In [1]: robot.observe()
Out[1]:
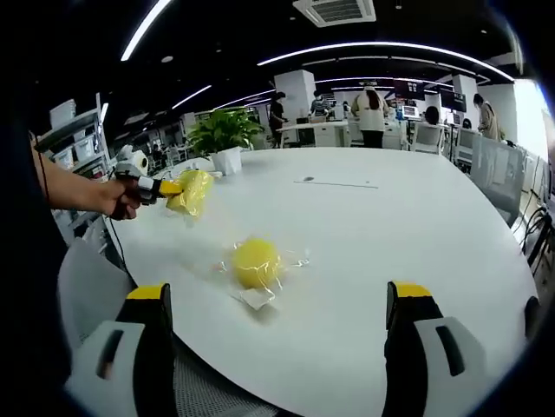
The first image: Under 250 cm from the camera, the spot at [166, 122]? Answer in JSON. {"value": false}
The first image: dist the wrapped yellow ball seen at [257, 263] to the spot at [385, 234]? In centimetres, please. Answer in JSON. {"value_cm": 25.1}
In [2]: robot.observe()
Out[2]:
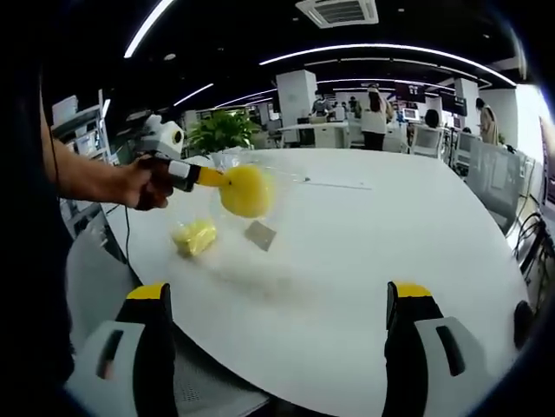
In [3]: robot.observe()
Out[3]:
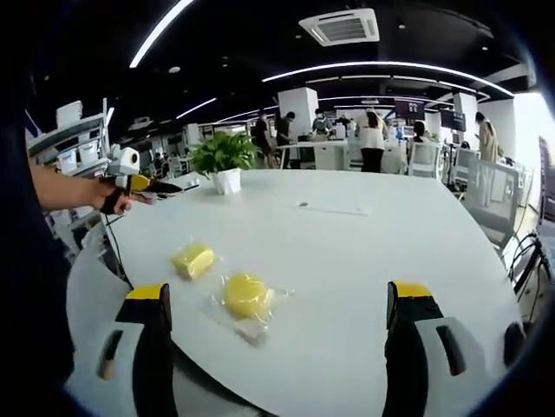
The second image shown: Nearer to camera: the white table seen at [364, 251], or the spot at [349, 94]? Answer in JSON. {"value": "white table seen at [364, 251]"}
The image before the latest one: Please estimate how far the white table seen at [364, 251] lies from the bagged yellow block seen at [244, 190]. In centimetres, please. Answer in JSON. {"value_cm": 23.9}
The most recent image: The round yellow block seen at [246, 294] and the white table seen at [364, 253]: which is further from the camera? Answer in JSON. {"value": "white table"}
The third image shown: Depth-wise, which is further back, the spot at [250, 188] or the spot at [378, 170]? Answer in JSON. {"value": "spot at [378, 170]"}
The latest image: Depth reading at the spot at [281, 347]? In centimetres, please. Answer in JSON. {"value_cm": 20.6}
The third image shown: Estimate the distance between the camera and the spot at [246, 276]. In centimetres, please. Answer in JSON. {"value_cm": 30.5}
